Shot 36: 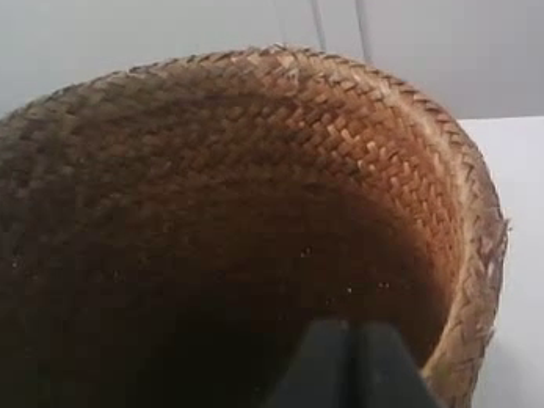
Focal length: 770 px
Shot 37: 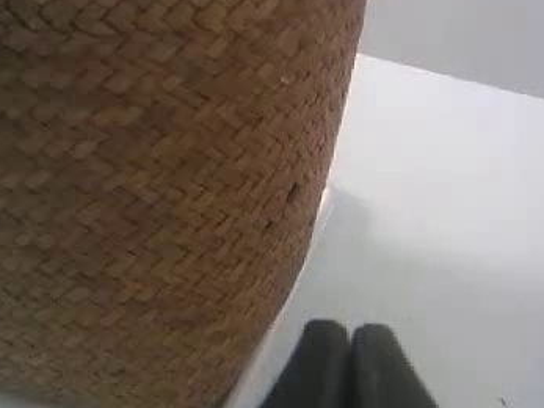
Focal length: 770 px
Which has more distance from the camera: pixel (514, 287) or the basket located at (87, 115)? pixel (514, 287)
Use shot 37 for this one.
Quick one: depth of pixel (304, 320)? approximately 41.1 centimeters
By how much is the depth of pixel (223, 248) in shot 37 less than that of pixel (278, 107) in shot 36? 9.8 centimeters
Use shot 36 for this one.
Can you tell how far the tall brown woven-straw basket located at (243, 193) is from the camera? approximately 40.7 centimeters
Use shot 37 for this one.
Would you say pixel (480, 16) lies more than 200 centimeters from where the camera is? no
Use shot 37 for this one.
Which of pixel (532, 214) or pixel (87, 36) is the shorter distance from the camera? pixel (87, 36)
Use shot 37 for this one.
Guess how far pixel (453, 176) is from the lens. approximately 57.0 centimeters
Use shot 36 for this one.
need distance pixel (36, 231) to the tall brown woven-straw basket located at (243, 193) approximately 10.1 centimeters
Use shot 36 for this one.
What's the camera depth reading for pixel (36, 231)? approximately 38.9 centimeters
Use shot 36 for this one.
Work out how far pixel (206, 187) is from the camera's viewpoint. approximately 40.8 centimeters
